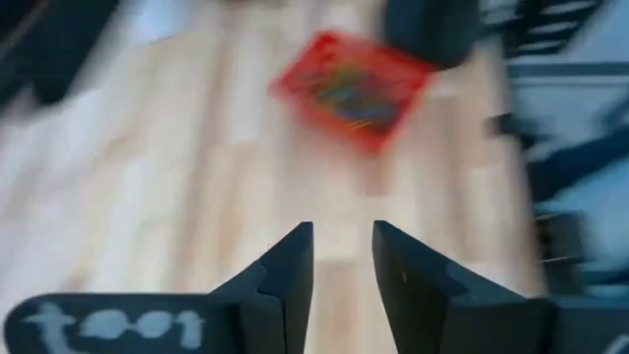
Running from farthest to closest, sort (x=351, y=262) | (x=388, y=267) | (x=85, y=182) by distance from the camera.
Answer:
(x=85, y=182) > (x=351, y=262) > (x=388, y=267)

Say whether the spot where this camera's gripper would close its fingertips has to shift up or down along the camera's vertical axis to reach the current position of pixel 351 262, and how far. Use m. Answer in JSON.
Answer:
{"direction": "down", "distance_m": 0.069}

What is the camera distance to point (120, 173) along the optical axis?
405 mm

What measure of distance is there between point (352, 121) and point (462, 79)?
171mm

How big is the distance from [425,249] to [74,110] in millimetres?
537

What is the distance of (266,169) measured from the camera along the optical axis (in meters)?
0.393

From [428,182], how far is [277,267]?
13.09 inches

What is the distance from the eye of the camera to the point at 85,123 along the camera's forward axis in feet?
1.442

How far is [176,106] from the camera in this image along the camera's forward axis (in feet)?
1.443

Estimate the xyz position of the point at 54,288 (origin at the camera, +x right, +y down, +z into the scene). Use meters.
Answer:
(-0.295, 0.122, 0.354)

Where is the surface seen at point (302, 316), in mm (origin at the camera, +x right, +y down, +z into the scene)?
(-4, 33, 77)

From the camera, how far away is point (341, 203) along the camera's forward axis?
14.57 inches

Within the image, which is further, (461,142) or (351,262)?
(461,142)

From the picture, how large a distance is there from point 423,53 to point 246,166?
270mm

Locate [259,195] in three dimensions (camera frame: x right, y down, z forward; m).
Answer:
(-0.068, 0.018, 0.381)

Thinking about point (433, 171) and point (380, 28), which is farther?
point (380, 28)

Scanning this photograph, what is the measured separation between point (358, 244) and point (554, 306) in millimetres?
319

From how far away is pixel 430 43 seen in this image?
41.6 cm

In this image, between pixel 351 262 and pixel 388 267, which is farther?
pixel 351 262

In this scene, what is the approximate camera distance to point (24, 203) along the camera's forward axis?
1.305 ft

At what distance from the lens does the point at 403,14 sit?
439mm

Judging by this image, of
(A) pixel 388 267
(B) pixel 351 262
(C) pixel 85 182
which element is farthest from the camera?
(C) pixel 85 182

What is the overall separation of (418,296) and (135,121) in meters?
0.468

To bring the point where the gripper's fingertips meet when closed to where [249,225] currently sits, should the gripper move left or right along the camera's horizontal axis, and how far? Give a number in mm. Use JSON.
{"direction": "left", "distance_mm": 88}

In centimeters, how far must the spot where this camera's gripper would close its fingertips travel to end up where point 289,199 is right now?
27.0

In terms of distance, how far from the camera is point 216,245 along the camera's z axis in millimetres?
361

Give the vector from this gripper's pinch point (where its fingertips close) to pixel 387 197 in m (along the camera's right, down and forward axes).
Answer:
(0.072, 0.000, 0.259)
